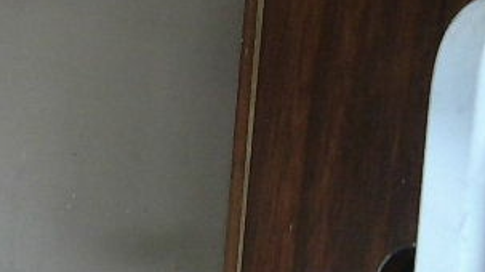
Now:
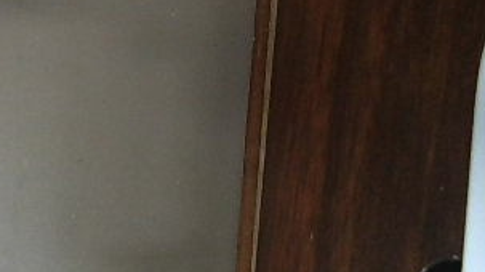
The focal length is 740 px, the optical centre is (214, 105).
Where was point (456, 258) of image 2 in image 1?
[414, 244]
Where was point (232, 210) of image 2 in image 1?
[221, 202]
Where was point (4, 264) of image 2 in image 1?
[3, 250]
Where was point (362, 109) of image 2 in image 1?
[336, 107]
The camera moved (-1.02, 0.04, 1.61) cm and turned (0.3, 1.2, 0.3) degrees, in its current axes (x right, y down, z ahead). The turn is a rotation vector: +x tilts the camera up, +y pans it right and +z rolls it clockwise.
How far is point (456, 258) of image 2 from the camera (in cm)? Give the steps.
Match in image 1: (414, 244)
Lens distortion: small
Corrected for the turn = (414, 244) rotated by (-0.3, -1.2, -0.3) degrees = (398, 246)
Parallax in x = 398 − 456 = -58 px
Pixels from centre = 398 − 214 = 184 px
Depth = (focal length × move right − pixels from centre × move ahead) ÷ parallax = (740 × (-1.02) − 184 × 1.61) ÷ (-58) = (-754.8 − 296.24) ÷ (-58) = -1051.04 ÷ (-58) = 18.1 cm
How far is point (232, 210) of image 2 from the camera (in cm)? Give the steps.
Match in image 1: (221, 202)
Lens distortion: small
Corrected for the turn = (221, 202) rotated by (-0.3, -1.2, -0.3) degrees = (206, 206)
Parallax in x = 206 − 232 = -26 px
Pixels from centre = 206 − 214 = -8 px
Depth = (focal length × move right − pixels from centre × move ahead) ÷ parallax = (740 × (-1.02) − (-8) × 1.61) ÷ (-26) = (-754.8 − (-12.88)) ÷ (-26) = -741.92 ÷ (-26) = 28.5 cm
